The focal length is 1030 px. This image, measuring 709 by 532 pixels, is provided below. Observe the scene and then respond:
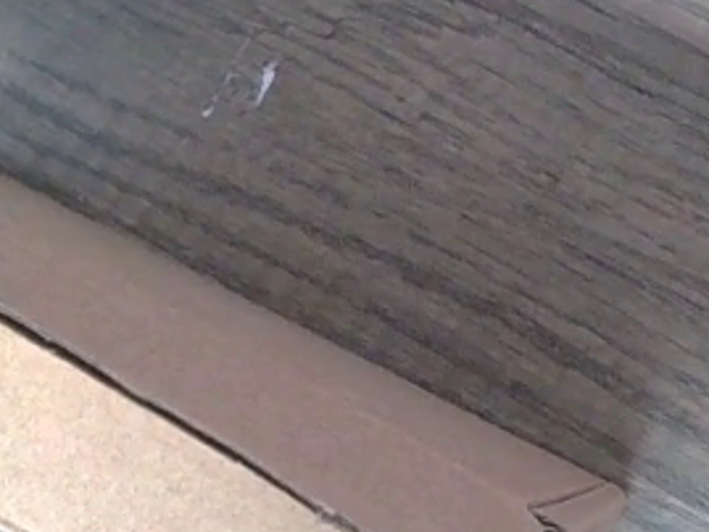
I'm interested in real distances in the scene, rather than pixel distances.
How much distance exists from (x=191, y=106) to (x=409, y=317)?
8.3 cm

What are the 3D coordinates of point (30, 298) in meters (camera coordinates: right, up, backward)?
(-0.040, -0.004, -0.133)

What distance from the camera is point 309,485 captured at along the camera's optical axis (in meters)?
0.110

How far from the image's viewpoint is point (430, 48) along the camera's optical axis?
26.1cm

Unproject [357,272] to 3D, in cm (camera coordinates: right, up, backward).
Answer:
(0.1, -0.2, -25.7)

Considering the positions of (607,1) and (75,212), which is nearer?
(607,1)

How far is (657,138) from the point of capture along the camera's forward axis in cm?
23.9

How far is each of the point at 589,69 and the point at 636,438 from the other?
3.52 inches

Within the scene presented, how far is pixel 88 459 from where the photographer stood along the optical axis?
0.385 ft

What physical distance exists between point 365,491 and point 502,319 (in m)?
0.134

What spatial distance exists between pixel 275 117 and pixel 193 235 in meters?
0.037

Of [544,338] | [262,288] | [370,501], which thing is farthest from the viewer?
[262,288]

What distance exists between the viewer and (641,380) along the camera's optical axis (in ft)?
0.757

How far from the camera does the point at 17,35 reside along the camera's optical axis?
0.982ft

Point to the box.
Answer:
[172, 380]

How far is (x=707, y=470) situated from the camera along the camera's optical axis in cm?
22.3

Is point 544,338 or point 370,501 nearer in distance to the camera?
point 370,501

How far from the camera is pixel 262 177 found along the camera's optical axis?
26.9cm
